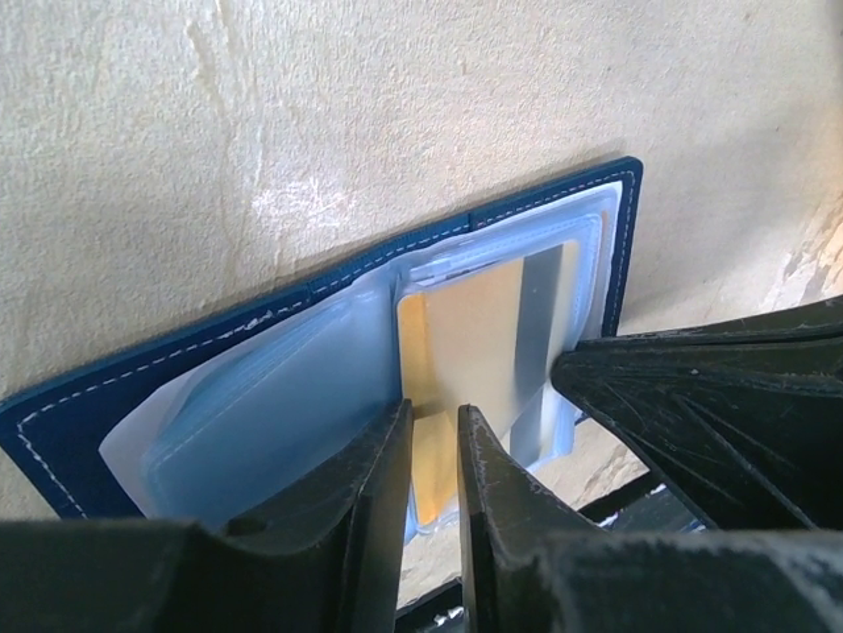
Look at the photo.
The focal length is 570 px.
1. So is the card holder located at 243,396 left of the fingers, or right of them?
left
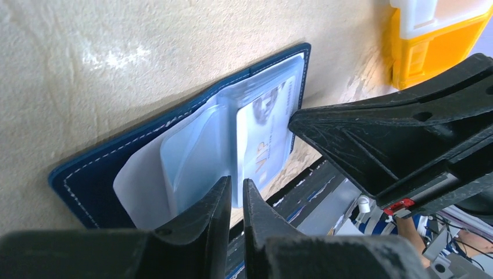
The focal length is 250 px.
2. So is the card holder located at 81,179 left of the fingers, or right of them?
left
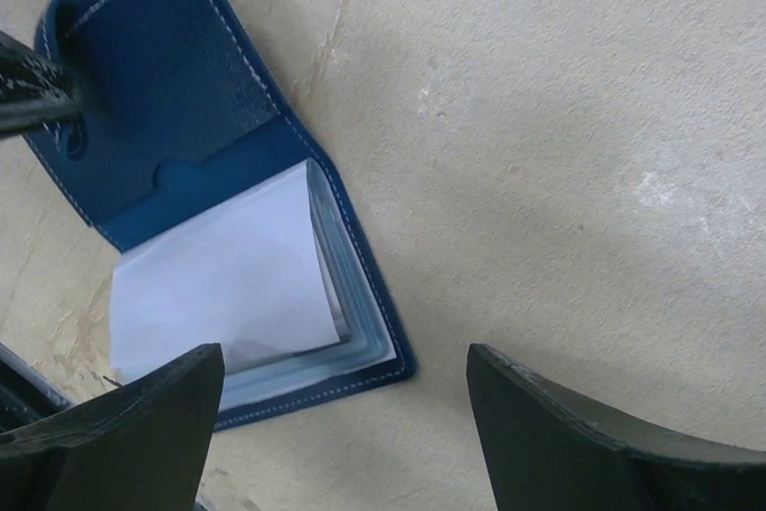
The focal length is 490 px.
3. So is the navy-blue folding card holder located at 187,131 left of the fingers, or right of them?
left
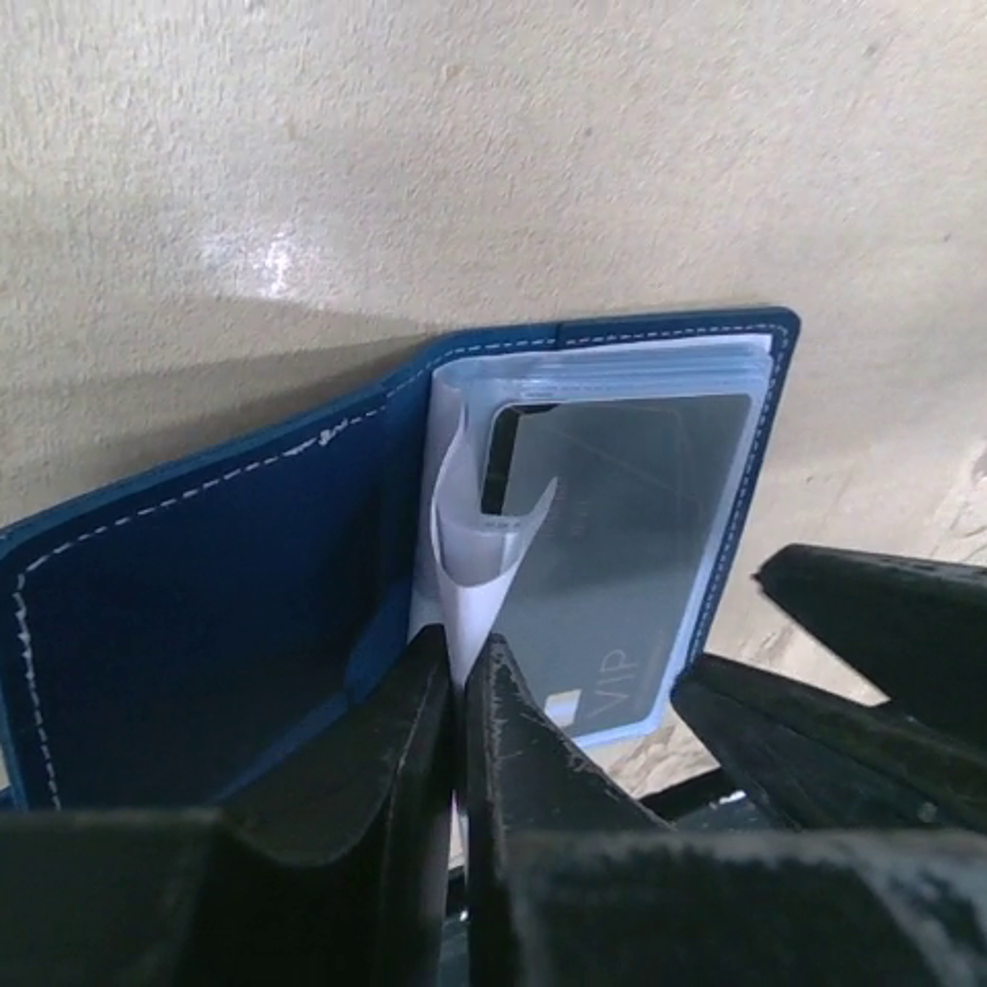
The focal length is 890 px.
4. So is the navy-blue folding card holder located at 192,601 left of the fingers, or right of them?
left
